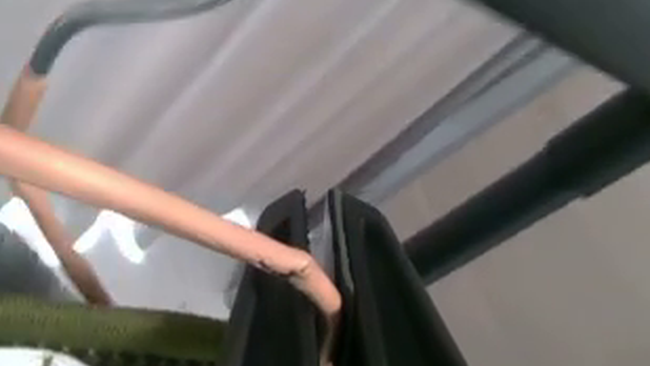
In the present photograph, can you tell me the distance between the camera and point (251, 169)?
4.824ft

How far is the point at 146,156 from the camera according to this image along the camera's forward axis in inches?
49.99

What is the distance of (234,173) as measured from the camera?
1.45 metres

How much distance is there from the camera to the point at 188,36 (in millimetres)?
1009

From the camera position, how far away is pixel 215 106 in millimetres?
1203

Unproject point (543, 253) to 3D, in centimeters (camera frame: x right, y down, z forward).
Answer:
(39.1, 12.8, 127.0)

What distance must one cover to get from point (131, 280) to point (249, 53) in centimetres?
63.5

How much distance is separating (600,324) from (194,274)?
0.88 m

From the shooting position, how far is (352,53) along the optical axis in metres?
1.23

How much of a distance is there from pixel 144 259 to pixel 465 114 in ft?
2.53

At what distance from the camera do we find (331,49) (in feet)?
3.91

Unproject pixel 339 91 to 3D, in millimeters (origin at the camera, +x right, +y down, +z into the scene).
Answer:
(23, -174, 1321)

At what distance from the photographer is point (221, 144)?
1323 millimetres

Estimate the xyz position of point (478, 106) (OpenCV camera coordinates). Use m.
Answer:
(0.303, -0.154, 1.427)

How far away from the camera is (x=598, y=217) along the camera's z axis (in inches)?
48.22
